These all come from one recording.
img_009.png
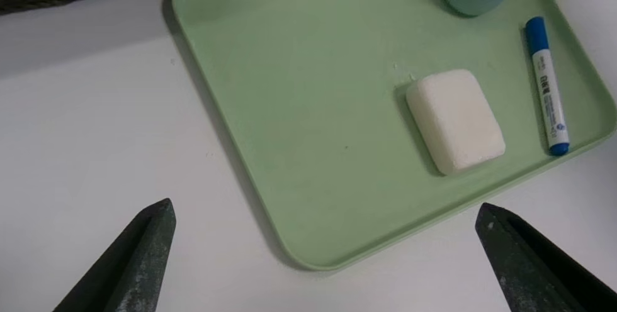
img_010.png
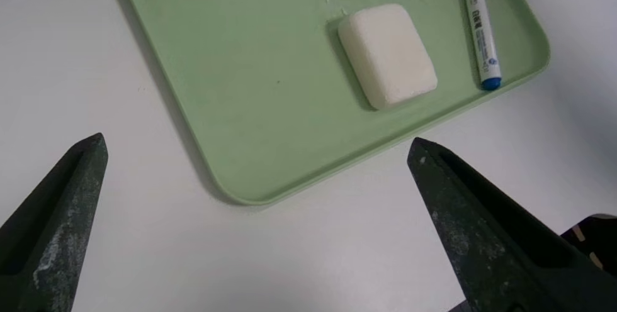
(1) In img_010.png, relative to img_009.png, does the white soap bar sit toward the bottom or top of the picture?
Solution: Top.
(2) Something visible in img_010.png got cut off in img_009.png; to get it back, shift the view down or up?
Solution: Down.
